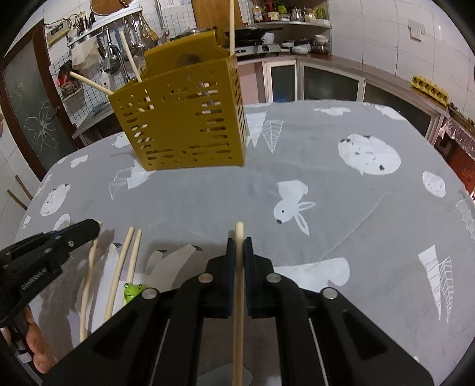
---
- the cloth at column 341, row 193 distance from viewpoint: 6.8 inches
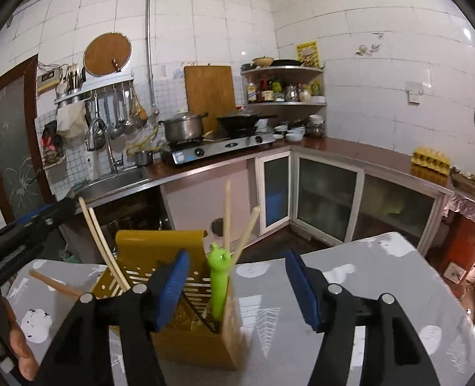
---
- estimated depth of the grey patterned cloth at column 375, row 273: 10.5 inches
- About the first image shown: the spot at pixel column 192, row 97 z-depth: 6.4 inches
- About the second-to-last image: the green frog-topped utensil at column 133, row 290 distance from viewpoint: 4.8 inches
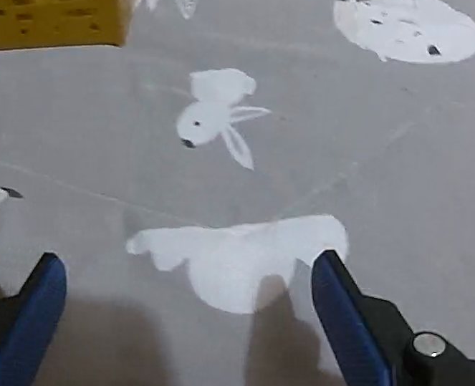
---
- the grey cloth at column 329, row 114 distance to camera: 8.0 inches
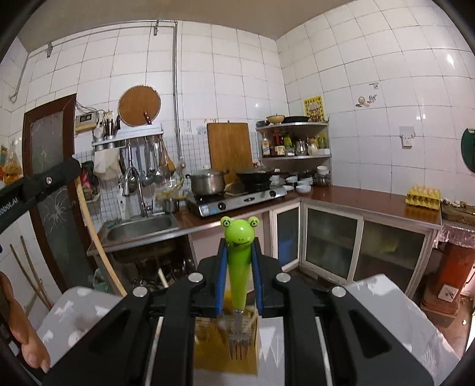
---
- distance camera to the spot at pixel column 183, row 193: 59.6 inches
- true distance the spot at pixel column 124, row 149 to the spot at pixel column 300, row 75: 77.6 inches
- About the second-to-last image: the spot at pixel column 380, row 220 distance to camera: 6.6 inches
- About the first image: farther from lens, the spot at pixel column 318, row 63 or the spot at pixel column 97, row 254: The spot at pixel column 318, row 63
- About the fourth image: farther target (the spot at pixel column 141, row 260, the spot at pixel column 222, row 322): The spot at pixel column 141, row 260
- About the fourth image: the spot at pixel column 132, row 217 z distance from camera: 49.9 inches
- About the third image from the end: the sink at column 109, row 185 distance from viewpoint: 36.6 inches
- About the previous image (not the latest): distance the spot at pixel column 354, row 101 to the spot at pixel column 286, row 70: 1.5 inches
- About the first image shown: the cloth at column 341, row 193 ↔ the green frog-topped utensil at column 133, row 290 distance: 8.8 inches
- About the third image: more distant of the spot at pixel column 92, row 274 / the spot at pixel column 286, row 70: The spot at pixel column 286, row 70
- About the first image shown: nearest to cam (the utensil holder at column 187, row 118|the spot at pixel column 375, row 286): The spot at pixel column 375, row 286
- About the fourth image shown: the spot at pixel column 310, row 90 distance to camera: 65.5 inches
